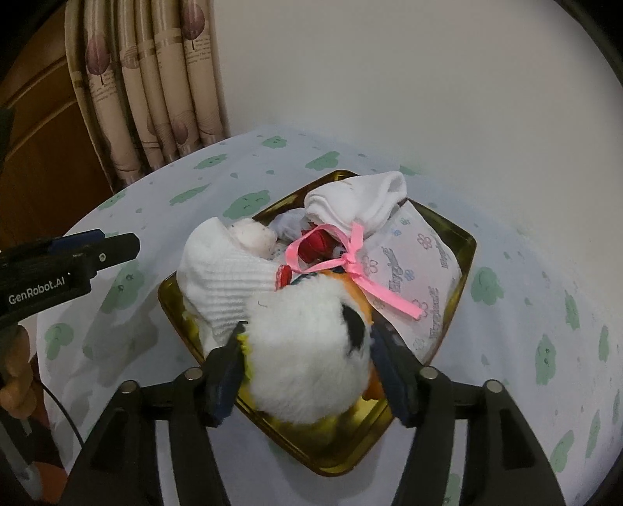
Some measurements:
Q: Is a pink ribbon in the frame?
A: yes
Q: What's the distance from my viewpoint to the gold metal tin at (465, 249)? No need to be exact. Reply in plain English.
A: 0.20 metres or so.
